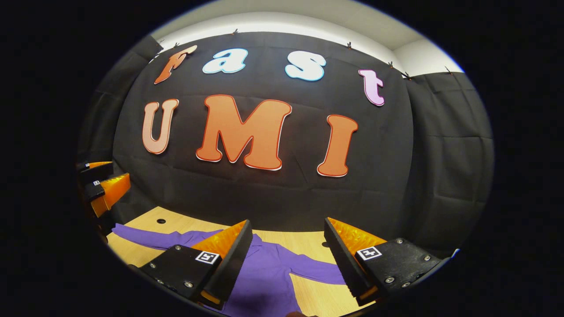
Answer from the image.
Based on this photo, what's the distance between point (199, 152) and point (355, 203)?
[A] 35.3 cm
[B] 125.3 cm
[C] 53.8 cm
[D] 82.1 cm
D
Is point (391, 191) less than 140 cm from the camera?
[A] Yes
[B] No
A
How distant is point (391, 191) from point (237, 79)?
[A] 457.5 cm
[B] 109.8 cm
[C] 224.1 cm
B
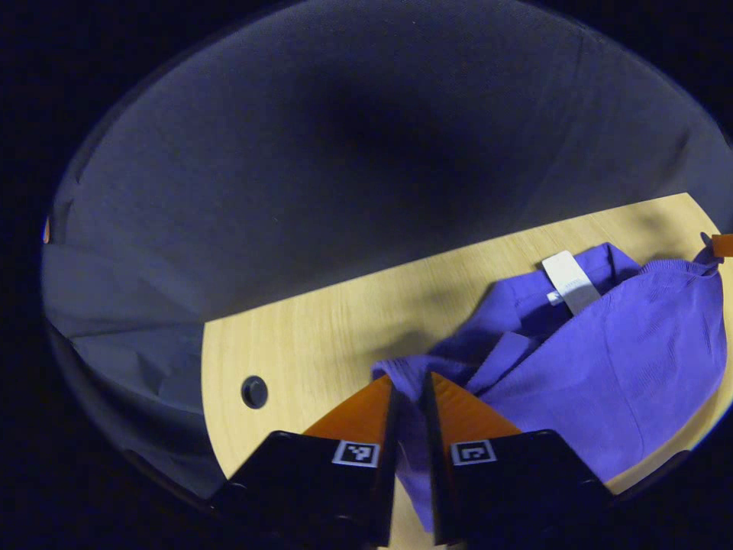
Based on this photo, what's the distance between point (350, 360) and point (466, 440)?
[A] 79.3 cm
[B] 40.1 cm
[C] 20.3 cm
C
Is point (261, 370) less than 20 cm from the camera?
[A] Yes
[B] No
B
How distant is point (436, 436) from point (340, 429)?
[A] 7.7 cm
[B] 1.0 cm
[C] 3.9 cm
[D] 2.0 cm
C
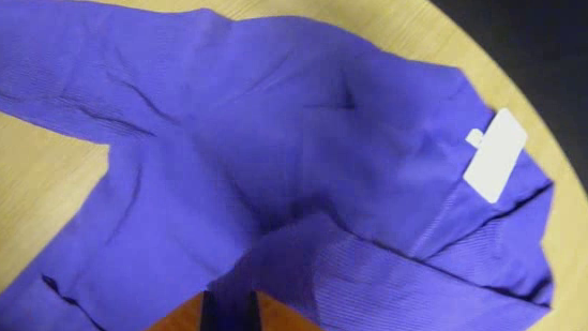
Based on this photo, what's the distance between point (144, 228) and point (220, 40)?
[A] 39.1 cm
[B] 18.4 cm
B
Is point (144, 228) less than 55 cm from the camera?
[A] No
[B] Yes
B
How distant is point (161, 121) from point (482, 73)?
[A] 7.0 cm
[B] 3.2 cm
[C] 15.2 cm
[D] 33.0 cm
D
